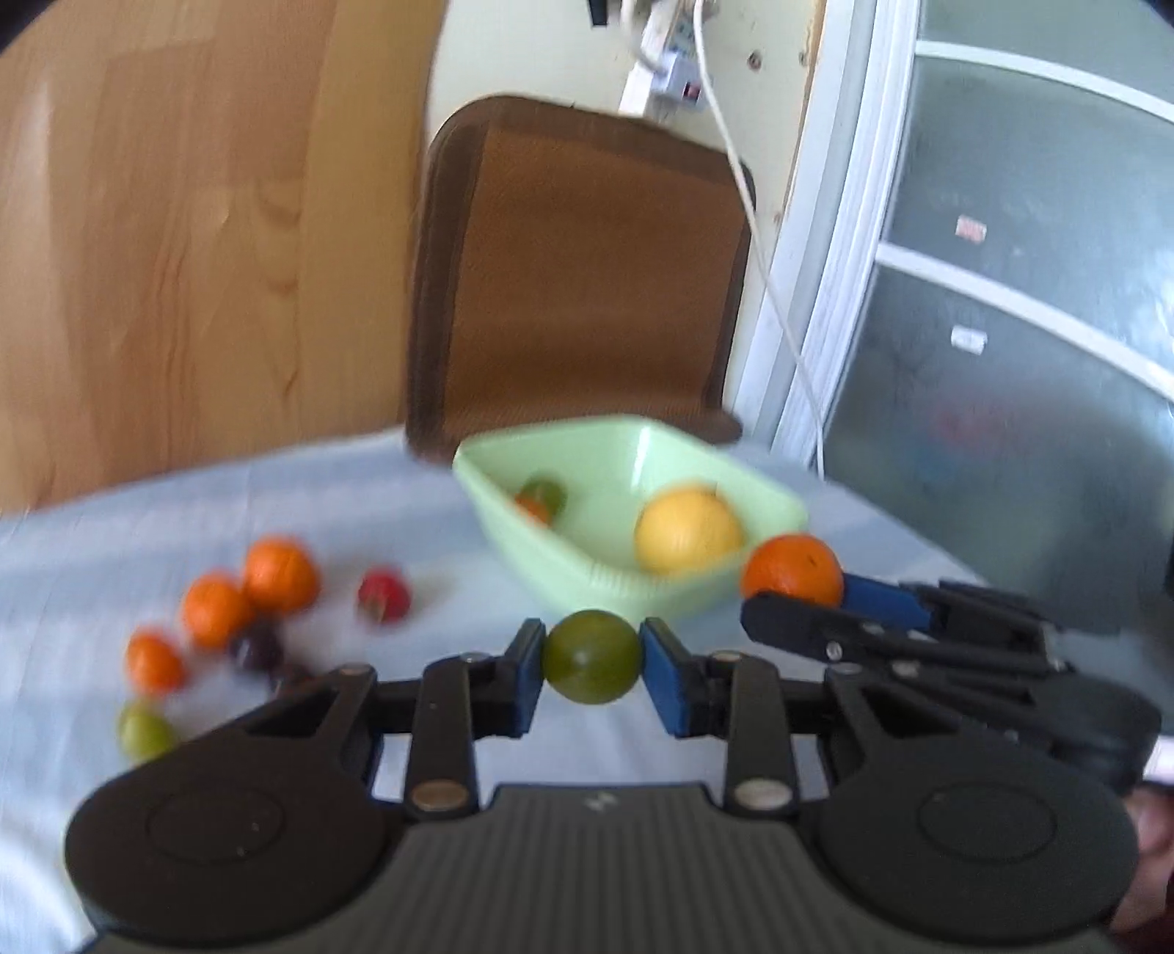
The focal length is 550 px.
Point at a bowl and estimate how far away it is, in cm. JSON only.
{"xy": [613, 465], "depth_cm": 41.1}
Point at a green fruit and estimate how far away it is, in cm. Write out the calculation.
Location: (593, 657)
Endpoints: (592, 610), (592, 704)
Size in the image = 704 - 610 = 94 px
Real size ≈ 2.6 cm
Depth = focal length * real size / size in the image = 550 * 2.6 / 94 = 15.2 cm
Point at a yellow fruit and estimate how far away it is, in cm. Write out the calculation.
Location: (687, 528)
Endpoints: (637, 556), (727, 504)
Size in the image = sqrt((727 - 637)^2 + (556 - 504)^2) = 104 px
Real size ≈ 5.8 cm
Depth = focal length * real size / size in the image = 550 * 5.8 / 104 = 30.7 cm
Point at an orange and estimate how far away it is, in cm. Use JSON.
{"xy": [792, 564], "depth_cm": 18.3}
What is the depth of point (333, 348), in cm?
39.1
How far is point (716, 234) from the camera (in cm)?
52.9
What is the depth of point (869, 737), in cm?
6.7
